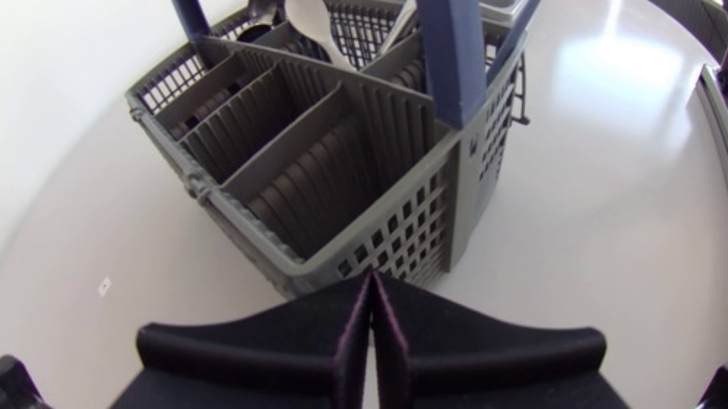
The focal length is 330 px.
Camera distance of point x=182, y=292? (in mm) Approx. 222 mm.
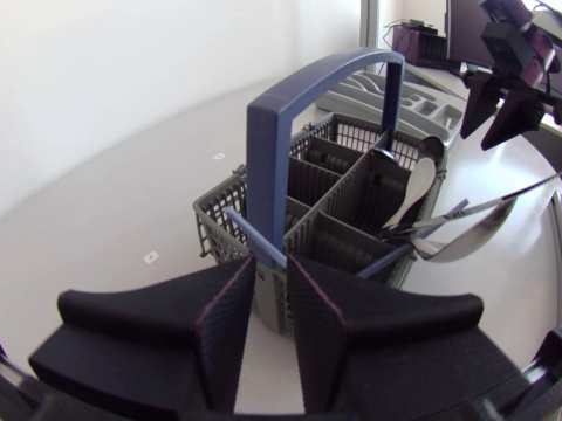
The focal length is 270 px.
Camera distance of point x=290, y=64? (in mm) Approx. 904 mm.
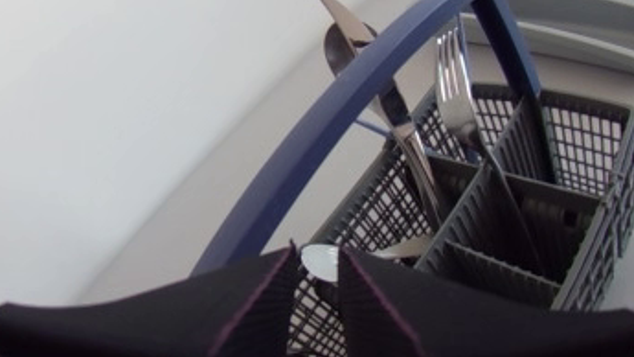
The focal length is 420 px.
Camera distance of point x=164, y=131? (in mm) Approx. 666 mm.
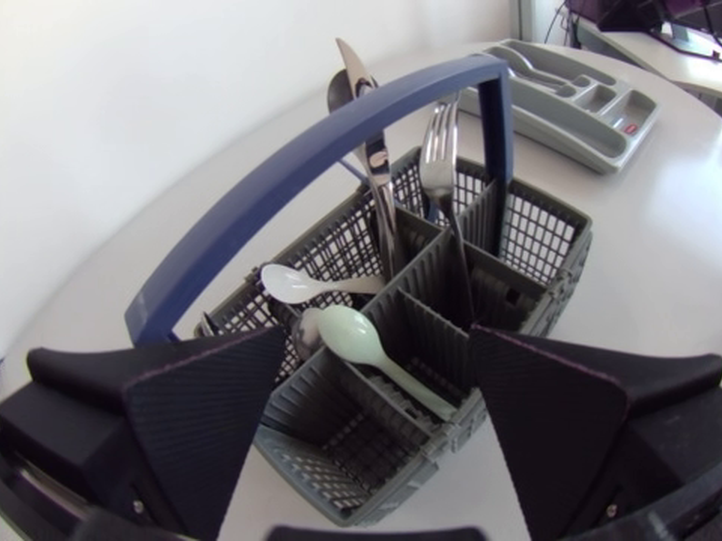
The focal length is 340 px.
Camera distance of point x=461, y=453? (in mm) Approx. 222 mm.
